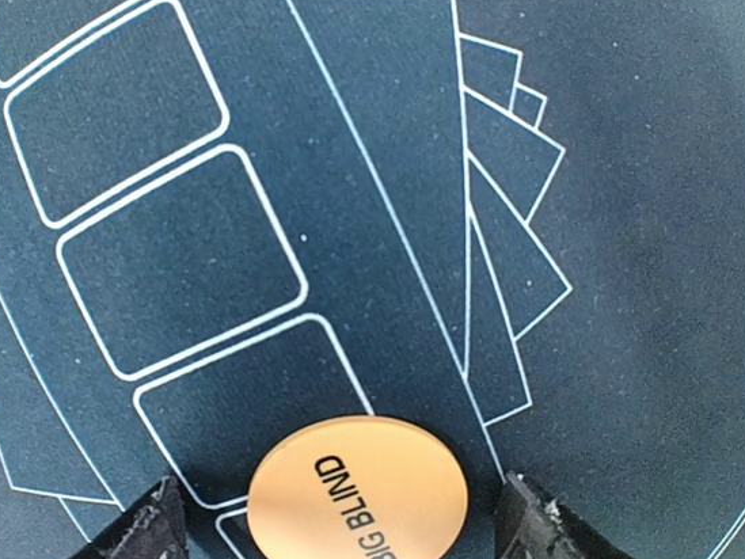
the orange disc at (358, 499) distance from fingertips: 6 millimeters
